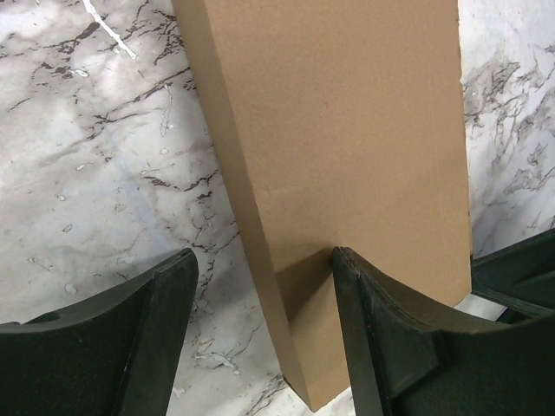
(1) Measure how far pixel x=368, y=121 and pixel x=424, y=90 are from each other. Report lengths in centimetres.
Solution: 4.0 centimetres.
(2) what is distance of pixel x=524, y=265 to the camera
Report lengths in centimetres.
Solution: 21.8 centimetres.
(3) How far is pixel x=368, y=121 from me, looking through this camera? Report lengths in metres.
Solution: 0.149 metres.
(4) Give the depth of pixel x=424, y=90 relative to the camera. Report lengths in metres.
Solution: 0.164 metres.
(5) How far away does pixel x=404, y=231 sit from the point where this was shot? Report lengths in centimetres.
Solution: 17.3 centimetres.
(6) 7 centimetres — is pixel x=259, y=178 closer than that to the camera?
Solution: Nope.
